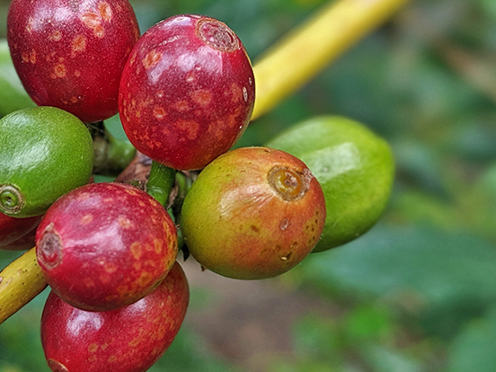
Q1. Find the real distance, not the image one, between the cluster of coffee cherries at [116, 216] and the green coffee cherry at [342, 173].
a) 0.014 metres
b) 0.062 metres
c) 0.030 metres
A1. c)

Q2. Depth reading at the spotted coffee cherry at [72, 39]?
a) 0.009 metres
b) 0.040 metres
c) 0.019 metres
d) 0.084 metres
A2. d)

